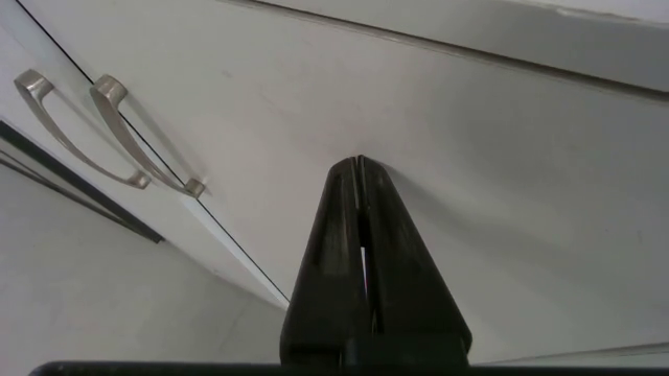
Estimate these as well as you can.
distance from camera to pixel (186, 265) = 0.91 m
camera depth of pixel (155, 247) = 0.95 m
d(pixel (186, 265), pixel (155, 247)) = 0.12 m
